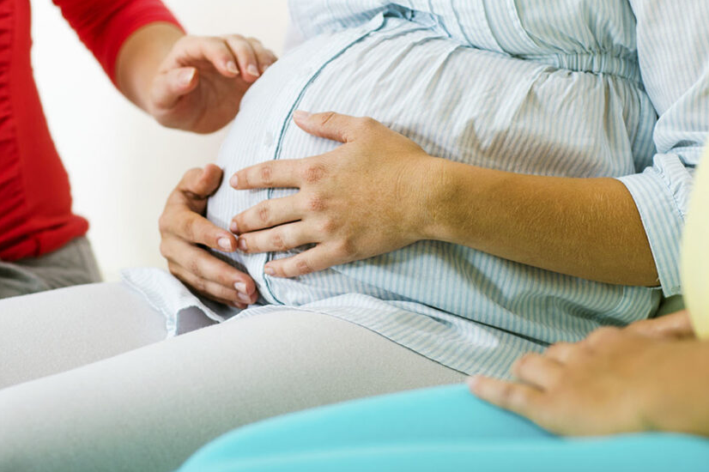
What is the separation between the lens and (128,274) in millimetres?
1033

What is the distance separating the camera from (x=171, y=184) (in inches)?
65.3

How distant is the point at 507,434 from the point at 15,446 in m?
0.31

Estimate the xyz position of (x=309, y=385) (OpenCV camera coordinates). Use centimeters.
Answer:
(-3, 11, 72)

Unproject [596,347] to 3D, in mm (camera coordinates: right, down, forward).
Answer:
(142, 65, 580)

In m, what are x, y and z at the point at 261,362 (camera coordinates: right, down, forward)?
(-0.07, 0.09, 0.72)

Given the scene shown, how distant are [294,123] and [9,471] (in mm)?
433

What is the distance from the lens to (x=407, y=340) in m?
0.78

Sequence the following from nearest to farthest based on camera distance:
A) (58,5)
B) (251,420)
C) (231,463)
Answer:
(231,463), (251,420), (58,5)

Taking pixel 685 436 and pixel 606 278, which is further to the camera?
pixel 606 278

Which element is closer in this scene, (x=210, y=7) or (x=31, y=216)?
(x=31, y=216)

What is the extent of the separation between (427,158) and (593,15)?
0.23 m

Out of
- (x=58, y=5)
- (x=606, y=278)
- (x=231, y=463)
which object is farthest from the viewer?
(x=58, y=5)

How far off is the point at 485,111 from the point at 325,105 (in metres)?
0.15

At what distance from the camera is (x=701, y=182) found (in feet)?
1.91

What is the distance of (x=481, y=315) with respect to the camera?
0.84m

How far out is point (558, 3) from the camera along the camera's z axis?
90 cm

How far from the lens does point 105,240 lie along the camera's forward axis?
178cm

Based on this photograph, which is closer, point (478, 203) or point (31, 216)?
point (478, 203)

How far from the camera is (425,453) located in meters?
0.48

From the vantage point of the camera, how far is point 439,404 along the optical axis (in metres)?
0.60

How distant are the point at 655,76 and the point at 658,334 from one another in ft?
1.01

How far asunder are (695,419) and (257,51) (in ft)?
2.48
